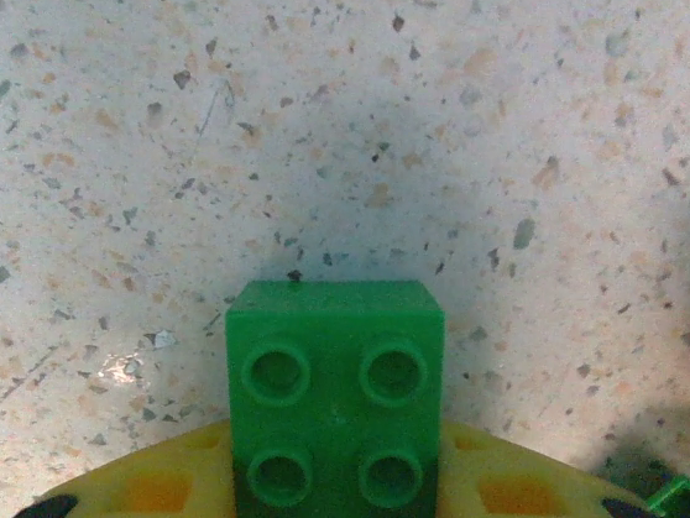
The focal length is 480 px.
> Depth reading at the green brick at [335, 396]?
(a) 7.1 centimetres
(b) 13.7 centimetres
a
> How far is point [440, 330] from me, looking through this camera?
(a) 69.4 centimetres
(b) 14.9 centimetres
(c) 32.2 centimetres
(d) 6.9 centimetres
d
> Which is closer to the camera if you compare point [192, 356] and point [627, 496]?
(a) point [627, 496]
(b) point [192, 356]
a
> How far off is point [283, 55] from whoever took this picture?
(a) 11.5 centimetres
(b) 23.8 centimetres
(c) 16.5 centimetres
(d) 7.9 centimetres
d
> Say whether point [109, 296] is located less than 4 centimetres from the camera that shot this.
(a) No
(b) Yes
a
